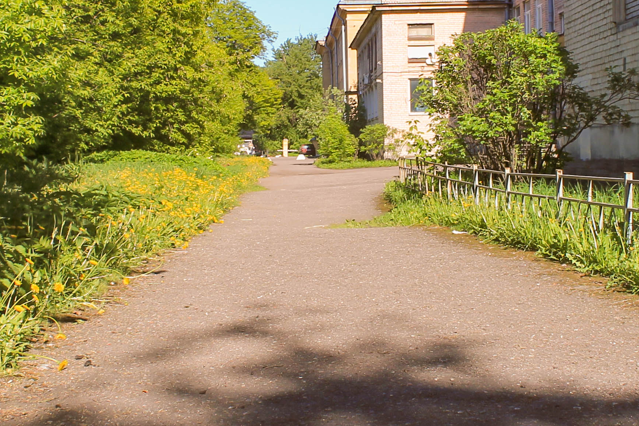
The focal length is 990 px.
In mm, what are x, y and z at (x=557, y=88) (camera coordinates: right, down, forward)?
(3639, -1905, 14997)

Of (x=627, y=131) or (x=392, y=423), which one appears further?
(x=627, y=131)

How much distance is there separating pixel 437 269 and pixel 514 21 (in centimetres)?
653

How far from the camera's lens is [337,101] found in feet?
227

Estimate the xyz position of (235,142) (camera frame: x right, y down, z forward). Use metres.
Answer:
(-3.23, -2.72, 37.78)

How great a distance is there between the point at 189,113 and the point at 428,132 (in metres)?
11.6

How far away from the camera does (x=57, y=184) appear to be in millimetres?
10444

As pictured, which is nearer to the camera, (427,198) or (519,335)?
(519,335)

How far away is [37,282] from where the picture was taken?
6.99 metres

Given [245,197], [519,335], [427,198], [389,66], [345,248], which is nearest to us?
[519,335]

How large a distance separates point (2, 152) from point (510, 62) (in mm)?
7462

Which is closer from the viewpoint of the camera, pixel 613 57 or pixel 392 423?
pixel 392 423

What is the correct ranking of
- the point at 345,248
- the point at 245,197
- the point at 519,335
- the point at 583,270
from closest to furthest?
the point at 519,335 < the point at 583,270 < the point at 345,248 < the point at 245,197

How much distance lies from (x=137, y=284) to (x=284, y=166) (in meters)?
50.4

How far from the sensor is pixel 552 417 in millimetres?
4475

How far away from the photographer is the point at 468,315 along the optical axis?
23.5 feet

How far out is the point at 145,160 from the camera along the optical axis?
25.2 metres

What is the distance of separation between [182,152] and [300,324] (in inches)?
882

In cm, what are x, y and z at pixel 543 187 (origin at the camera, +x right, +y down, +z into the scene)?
(277, -32, 1223)

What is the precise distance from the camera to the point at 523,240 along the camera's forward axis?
436 inches

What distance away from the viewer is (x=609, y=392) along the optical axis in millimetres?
4891

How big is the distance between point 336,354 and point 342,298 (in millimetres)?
2076

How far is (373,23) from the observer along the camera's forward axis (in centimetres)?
5388
